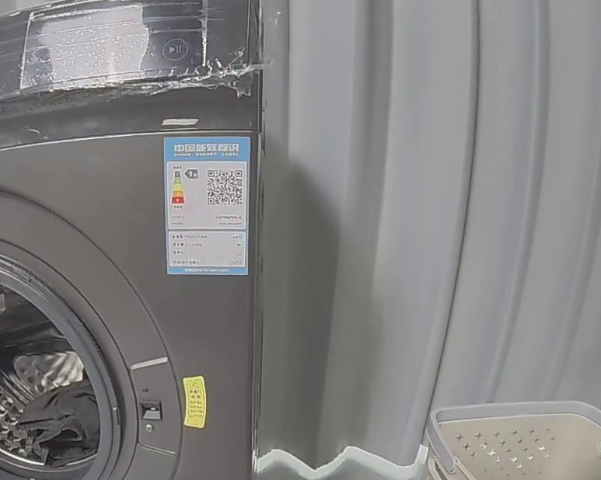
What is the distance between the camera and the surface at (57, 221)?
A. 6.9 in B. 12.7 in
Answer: B. 12.7 in
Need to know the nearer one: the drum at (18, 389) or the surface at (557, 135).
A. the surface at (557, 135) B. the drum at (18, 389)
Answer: B. the drum at (18, 389)
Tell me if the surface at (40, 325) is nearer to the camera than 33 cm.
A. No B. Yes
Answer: A. No
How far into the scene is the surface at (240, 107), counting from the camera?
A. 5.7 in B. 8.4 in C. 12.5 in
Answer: C. 12.5 in
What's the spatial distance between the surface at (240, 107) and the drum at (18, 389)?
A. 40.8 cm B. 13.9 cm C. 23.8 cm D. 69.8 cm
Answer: D. 69.8 cm
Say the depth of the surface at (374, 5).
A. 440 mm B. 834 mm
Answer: B. 834 mm
